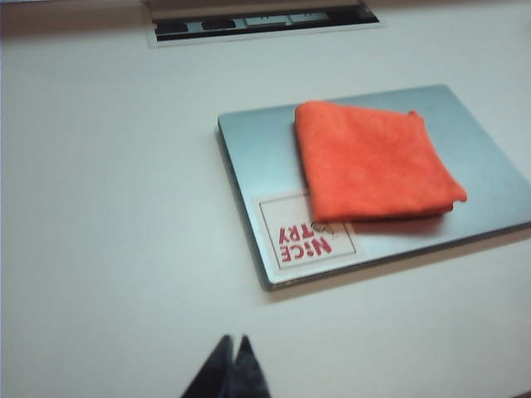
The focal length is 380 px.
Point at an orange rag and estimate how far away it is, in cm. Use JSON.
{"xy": [372, 161], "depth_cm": 40.7}
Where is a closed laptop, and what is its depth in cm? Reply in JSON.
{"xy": [489, 178], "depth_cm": 43.0}
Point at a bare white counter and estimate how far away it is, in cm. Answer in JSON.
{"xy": [108, 207], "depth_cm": 38.7}
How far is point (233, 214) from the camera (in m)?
0.395
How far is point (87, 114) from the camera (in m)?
0.462
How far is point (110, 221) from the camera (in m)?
0.377
